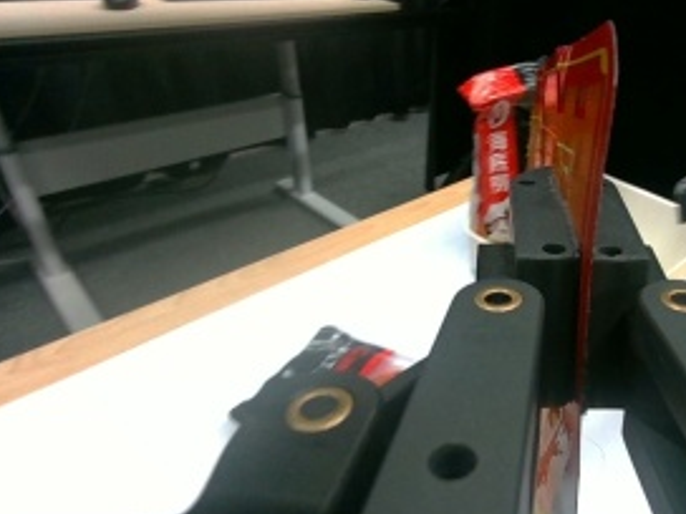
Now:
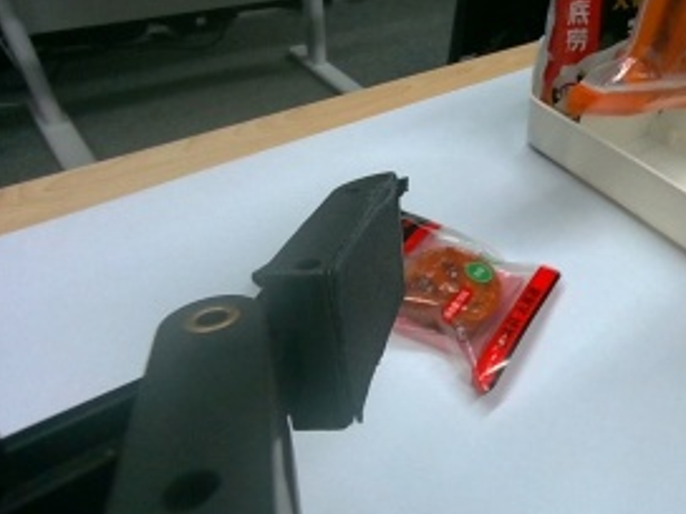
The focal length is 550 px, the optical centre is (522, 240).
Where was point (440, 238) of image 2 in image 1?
[392, 363]
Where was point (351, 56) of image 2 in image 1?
[335, 183]
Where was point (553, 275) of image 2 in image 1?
hidden
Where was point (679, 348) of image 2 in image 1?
[600, 440]
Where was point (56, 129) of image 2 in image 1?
[57, 280]
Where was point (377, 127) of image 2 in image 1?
[341, 267]
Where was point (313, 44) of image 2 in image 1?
[299, 176]
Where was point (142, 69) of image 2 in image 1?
[139, 214]
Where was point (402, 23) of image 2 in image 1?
[382, 149]
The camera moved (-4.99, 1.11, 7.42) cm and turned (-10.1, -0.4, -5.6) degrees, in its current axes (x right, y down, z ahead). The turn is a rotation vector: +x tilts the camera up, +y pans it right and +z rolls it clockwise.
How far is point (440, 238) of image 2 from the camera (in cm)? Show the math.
In image 1: (392, 363)
Lens distortion: small
Corrected for the turn = (392, 363) rotated by (10.1, 0.4, 5.6) degrees = (392, 251)
Disparity in x = 392 − 440 = -48 px
Pixels from centre = 392 − 522 = -130 px
Depth = (focal length × move right − pixels from centre × move ahead) / disparity = (550 × (-4.99) − (-130) × 7.42) / (-48) = (-2744.5 − (-964.6)) / (-48) = -1779.9 / (-48) = 37.1 cm
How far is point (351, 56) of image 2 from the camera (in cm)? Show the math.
In image 1: (335, 183)
Lens distortion: small
Corrected for the turn = (335, 183) rotated by (10.1, 0.4, 5.6) degrees = (344, 64)
Disparity in y = 64 − 56 = 8 px, too small to triangulate
Depth by eye ≈ 197.1 cm
